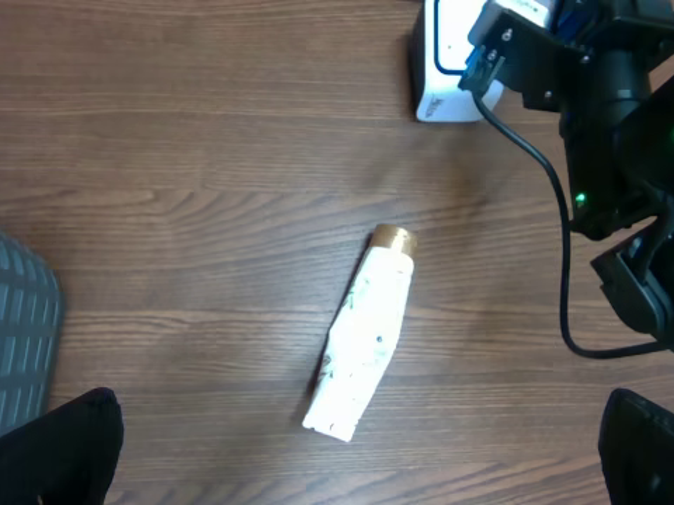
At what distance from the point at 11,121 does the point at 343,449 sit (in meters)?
0.472

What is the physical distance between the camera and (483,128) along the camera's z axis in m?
0.536

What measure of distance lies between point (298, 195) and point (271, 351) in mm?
165

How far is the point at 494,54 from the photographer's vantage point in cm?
30.8

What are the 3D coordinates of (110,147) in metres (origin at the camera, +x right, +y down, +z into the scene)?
(-0.235, -0.109, 0.480)

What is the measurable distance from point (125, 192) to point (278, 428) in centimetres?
28.3

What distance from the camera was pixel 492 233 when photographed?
1.674 feet

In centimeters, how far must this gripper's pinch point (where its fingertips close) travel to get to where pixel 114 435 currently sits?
4.9

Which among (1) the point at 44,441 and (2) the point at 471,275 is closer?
(1) the point at 44,441

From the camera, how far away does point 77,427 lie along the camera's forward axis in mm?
84

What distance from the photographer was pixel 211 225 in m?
0.475

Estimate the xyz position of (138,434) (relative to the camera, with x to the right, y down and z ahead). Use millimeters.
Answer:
(-185, 169, 429)

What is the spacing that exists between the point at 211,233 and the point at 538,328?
0.367 m

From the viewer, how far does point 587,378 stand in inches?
19.25

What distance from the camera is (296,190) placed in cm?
49.4

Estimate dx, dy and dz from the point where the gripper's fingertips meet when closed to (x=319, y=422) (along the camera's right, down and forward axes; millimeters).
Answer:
(-18, 122, 321)

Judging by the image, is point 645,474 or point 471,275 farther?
point 471,275

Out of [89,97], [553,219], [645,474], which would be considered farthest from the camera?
[553,219]

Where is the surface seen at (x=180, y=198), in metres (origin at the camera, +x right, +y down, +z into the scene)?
(-0.162, -0.056, 0.478)

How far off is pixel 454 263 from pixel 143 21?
0.437 metres

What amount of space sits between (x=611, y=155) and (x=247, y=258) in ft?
1.098

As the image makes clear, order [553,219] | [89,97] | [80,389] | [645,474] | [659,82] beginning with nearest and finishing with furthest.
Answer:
[645,474], [80,389], [89,97], [553,219], [659,82]

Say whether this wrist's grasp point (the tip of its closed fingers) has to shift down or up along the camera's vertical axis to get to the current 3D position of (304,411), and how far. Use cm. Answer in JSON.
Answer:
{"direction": "down", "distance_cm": 12.3}

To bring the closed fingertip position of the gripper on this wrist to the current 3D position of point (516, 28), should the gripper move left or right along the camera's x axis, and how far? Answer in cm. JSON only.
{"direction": "right", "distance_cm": 11.3}

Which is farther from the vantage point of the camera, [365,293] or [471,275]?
[471,275]

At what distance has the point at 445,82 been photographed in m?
0.472

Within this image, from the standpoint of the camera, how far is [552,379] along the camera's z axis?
1.588 feet
